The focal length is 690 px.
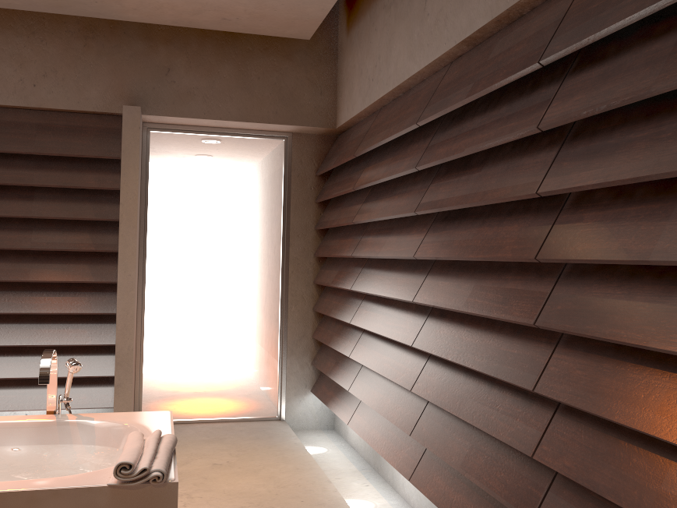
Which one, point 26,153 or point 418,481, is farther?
point 26,153

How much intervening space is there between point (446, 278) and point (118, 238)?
2327mm

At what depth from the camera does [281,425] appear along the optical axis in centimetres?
465

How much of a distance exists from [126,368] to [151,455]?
7.14 ft

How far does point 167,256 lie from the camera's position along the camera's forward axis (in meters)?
4.63

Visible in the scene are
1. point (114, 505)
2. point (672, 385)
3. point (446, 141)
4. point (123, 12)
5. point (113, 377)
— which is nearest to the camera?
point (672, 385)

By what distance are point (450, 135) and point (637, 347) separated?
4.47ft

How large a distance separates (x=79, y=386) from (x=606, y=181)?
3.51m

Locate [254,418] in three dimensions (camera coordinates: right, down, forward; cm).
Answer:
(-58, 113, 477)

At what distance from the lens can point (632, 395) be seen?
5.33 feet

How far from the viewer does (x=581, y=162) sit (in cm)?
185

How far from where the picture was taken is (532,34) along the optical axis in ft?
7.18

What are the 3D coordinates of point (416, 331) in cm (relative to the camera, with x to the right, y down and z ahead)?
(34, 33, 298)

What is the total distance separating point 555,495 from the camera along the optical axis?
1.96m

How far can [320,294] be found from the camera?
4.86m

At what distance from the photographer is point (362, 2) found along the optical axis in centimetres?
407

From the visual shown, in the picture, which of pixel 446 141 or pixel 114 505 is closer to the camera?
pixel 114 505

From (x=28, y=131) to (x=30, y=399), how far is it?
160cm

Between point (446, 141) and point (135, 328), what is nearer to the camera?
point (446, 141)

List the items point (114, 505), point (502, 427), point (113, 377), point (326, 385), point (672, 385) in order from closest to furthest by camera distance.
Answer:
1. point (672, 385)
2. point (114, 505)
3. point (502, 427)
4. point (113, 377)
5. point (326, 385)

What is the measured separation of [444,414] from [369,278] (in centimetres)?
107

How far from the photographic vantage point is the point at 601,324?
1.71 metres

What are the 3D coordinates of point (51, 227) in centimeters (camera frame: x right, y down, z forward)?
(-174, -16, 417)
